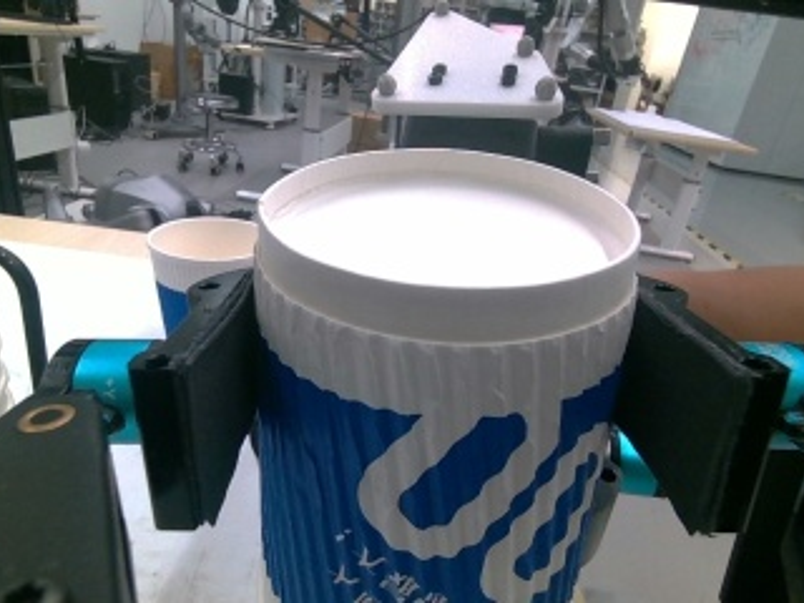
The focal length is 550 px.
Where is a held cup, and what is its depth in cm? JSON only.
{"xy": [438, 378], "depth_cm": 7.0}
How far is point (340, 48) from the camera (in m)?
1.539
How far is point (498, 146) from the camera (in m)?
0.159
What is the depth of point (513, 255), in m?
0.082
